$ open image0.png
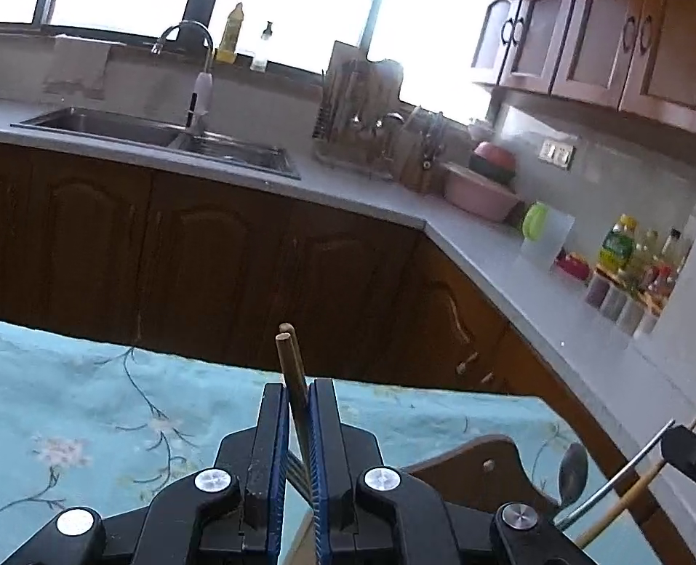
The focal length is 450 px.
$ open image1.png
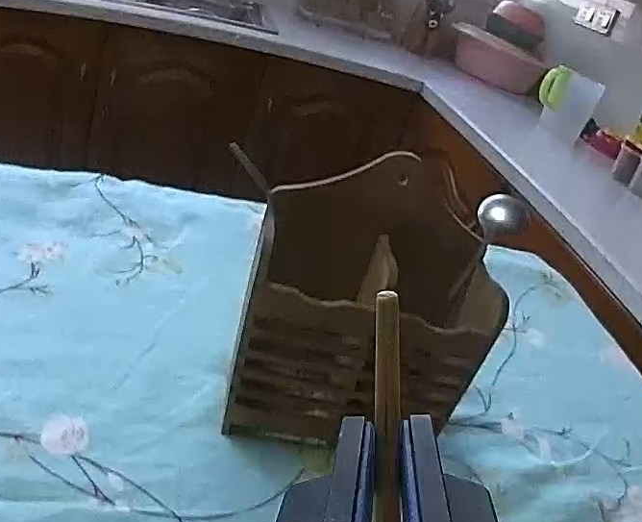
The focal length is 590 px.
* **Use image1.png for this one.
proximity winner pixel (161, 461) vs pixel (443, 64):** pixel (161, 461)
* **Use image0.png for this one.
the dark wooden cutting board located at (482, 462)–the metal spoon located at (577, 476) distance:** 0.079 metres
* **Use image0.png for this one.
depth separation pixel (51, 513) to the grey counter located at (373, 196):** 1.027 metres
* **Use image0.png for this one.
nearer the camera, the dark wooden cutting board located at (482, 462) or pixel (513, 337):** the dark wooden cutting board located at (482, 462)
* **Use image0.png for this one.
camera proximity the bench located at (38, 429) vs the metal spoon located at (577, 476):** the metal spoon
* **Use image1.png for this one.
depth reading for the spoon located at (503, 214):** 0.375 metres
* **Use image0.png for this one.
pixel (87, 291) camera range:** 1.059 metres
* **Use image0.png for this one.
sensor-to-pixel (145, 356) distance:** 0.417 metres
